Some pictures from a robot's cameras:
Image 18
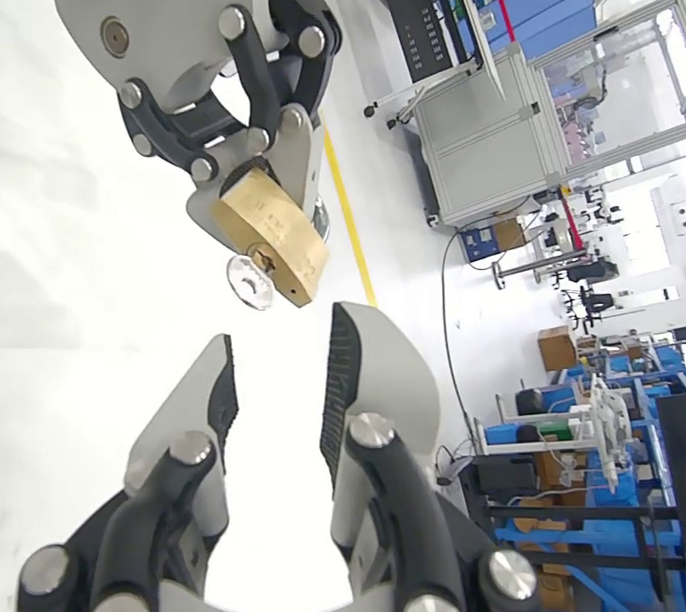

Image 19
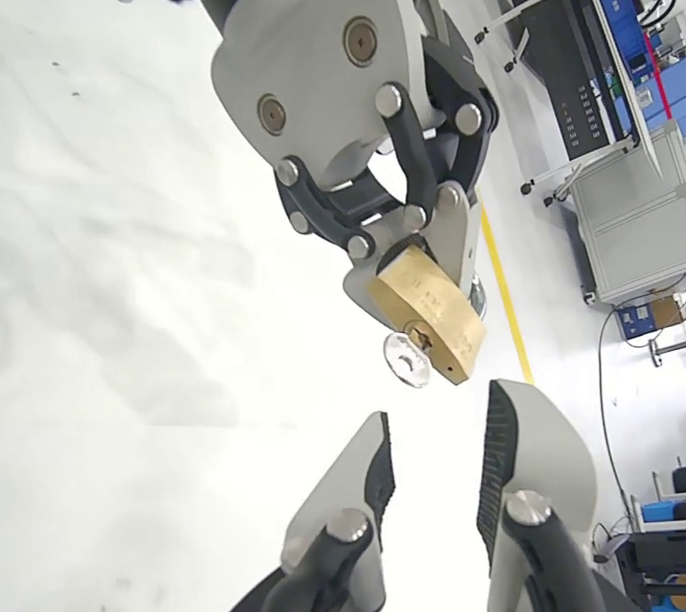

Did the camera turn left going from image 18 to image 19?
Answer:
yes
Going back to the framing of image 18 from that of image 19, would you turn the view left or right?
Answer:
right
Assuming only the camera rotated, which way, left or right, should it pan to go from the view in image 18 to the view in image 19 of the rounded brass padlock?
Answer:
left
